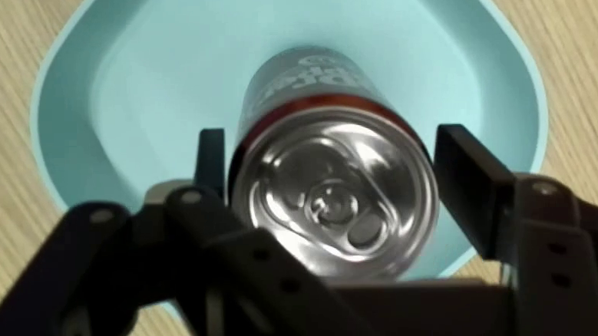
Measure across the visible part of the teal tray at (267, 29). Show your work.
Actual size ≈ 17.3 cm
Opposite edges: (49, 50), (496, 7)
Size in the image = √((496 - 49)² + (50 - 7)²) = 449 px
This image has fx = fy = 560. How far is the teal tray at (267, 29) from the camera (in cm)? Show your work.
Distance = focal length · actual size / size in the image = 560 · 17.3 / 449 = 21.6 cm
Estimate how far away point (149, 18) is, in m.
0.247
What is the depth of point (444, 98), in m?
0.245
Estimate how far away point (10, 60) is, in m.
0.261
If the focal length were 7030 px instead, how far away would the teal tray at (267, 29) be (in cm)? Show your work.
Distance = focal length · actual size / size in the image = 7030 · 17.3 / 449 = 270.9 cm
